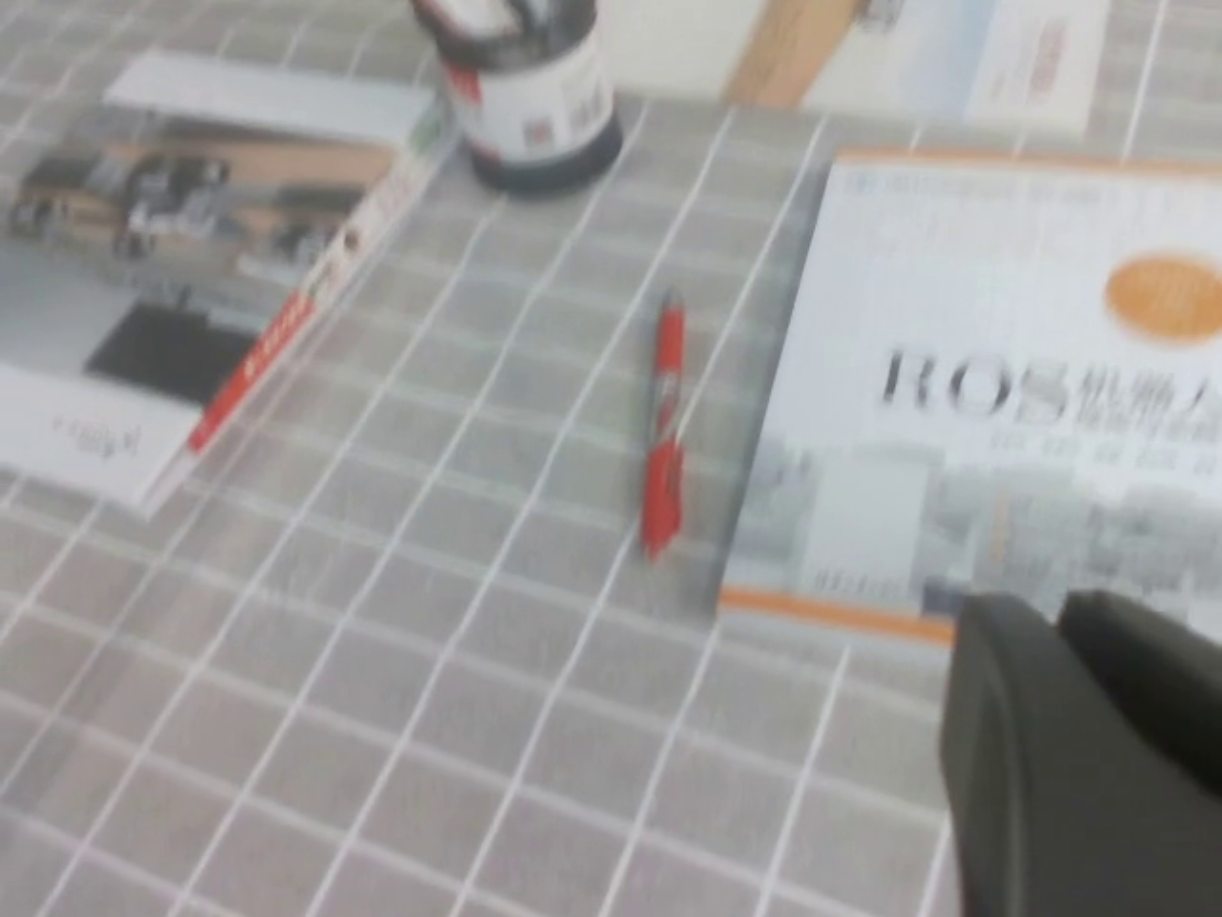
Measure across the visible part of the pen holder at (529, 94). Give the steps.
True span ≈ 7.8 cm
Edge pixels: (450, 102), (605, 71)
Apparent span = sqrt((605 - 450)^2 + (102 - 71)^2) = 158 px
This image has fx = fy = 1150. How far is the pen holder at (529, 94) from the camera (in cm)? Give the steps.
Depth = focal length * true span / apparent span = 1150 * 7.8 / 158 = 56.8 cm
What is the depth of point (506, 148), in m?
0.571
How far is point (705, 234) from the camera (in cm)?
55.7
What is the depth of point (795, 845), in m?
0.386
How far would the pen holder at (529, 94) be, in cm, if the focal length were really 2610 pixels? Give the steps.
Depth = focal length * true span / apparent span = 2610 * 7.8 / 158 = 128.8 cm
